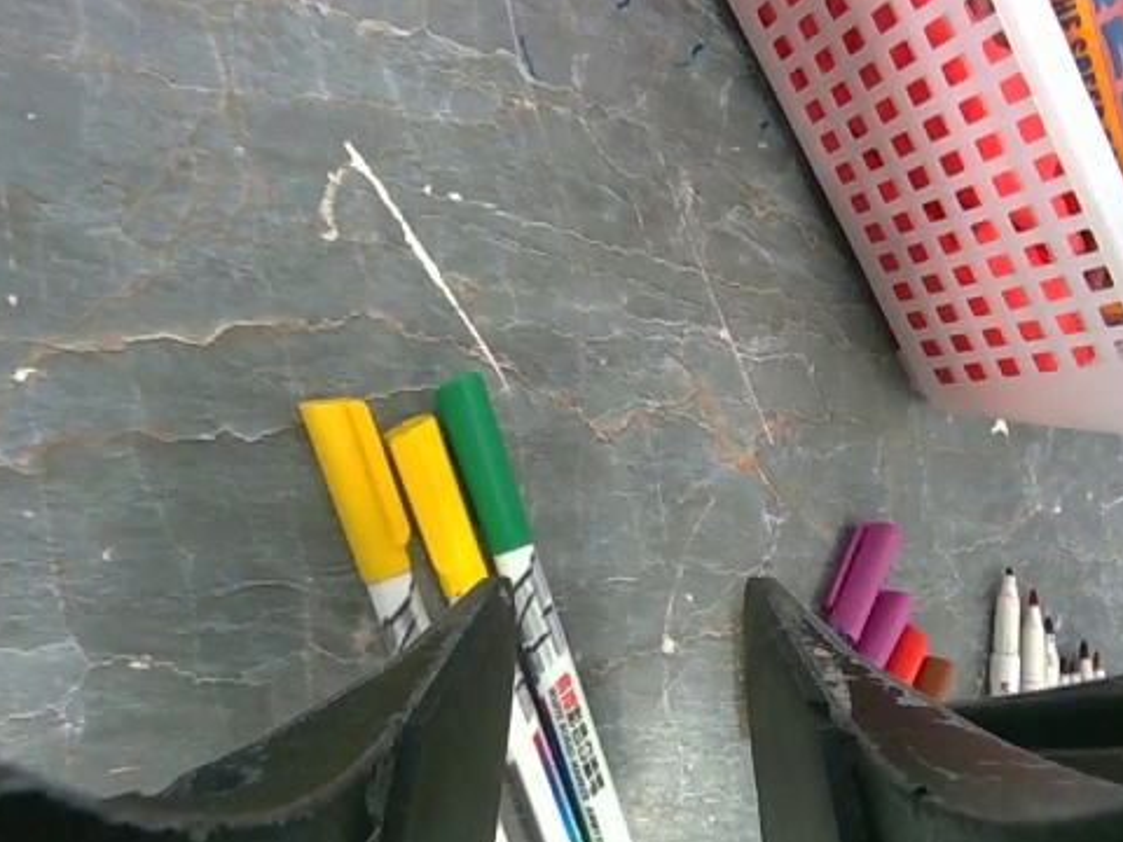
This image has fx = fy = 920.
Q1. Measure the width of the yellow cap near (342, 436) from the image.
A1. 0.5 inches

Q2. Report the longest visible dimension of the yellow cap near (342, 436).
[1] 2.6 inches [2] 1.6 inches
A2. [2] 1.6 inches

Q3. Please compare the yellow cap near (342, 436) and the white basket and say which is nearer to the camera.
[1] the yellow cap [2] the white basket
A3. [1] the yellow cap

